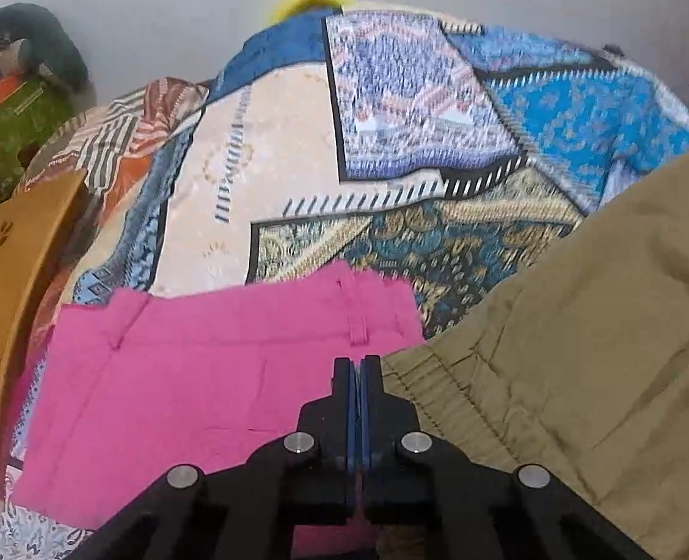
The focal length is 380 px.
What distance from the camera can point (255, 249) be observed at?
0.288 metres

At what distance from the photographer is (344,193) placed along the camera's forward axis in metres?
0.300

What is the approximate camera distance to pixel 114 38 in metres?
0.942

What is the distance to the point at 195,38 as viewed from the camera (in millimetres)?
1027

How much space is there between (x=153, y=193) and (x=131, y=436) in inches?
10.94

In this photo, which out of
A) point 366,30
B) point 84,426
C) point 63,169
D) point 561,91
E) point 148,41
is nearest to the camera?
point 84,426

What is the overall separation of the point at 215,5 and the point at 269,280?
119.5cm

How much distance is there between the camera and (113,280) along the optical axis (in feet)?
0.928

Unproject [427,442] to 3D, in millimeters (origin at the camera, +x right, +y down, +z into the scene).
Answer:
(19, 37, 79)

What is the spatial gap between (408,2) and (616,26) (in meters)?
0.949

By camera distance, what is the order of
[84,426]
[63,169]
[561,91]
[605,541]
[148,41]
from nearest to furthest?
[605,541], [84,426], [561,91], [63,169], [148,41]

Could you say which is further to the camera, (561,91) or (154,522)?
(561,91)

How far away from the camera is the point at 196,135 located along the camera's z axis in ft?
1.246

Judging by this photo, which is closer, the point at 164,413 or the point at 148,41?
the point at 164,413

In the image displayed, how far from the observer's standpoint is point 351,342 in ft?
0.634

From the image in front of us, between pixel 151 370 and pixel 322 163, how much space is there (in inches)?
8.52

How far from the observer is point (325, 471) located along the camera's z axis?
0.075 metres

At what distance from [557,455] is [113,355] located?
23.8cm

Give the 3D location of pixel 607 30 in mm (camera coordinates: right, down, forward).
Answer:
(1106, -1059, 1023)

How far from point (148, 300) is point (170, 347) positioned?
52 mm

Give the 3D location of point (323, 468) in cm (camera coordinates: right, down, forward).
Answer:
(-0.5, 4.2, 7.6)

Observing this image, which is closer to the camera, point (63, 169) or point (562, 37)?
point (63, 169)

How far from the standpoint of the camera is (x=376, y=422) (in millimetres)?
91
